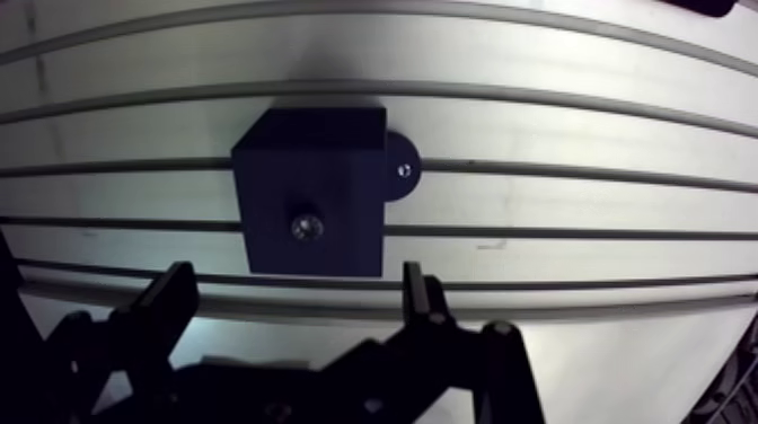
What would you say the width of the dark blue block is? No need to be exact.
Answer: 7cm
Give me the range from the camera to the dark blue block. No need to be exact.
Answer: 20cm
